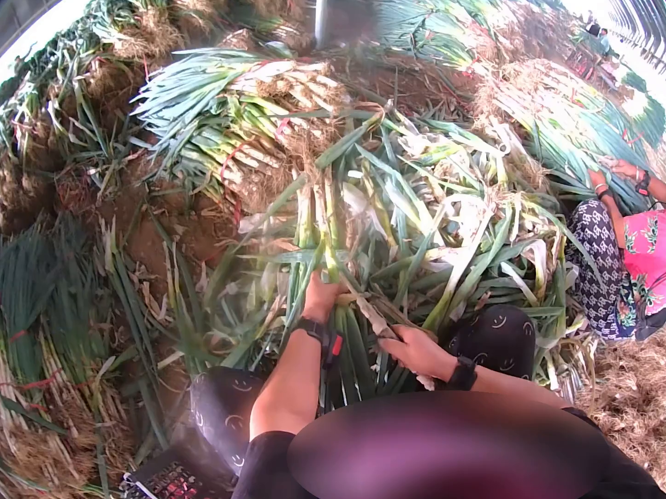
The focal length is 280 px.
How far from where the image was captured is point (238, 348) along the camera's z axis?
2.241ft

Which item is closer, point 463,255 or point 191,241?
point 463,255

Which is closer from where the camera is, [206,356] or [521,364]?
[521,364]

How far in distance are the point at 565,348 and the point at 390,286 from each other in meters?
0.866

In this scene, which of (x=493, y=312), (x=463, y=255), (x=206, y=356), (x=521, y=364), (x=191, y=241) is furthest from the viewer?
(x=191, y=241)

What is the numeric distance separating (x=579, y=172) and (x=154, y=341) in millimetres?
1640

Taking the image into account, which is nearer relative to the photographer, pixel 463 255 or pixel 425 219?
pixel 463 255

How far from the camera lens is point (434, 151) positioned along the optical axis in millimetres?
746

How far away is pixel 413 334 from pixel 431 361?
0.052 metres

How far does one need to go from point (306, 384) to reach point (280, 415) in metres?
0.065

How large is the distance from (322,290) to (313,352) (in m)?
0.137

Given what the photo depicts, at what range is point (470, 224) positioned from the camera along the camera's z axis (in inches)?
22.71

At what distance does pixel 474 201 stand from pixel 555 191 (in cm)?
59.7

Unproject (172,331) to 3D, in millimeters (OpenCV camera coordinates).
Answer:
(-506, 246, 758)

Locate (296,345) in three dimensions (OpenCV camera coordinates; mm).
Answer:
(-58, 149, 420)

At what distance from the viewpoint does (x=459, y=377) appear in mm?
341

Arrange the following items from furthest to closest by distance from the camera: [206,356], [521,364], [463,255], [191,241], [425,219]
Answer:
[191,241] → [206,356] → [425,219] → [463,255] → [521,364]

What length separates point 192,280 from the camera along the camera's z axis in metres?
0.838

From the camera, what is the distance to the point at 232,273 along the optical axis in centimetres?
81.9

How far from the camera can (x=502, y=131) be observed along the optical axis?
715 mm

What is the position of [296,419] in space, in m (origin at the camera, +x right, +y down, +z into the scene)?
(-0.051, 0.215, 0.313)

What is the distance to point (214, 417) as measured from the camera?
1.015 ft

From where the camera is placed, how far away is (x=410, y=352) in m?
0.398
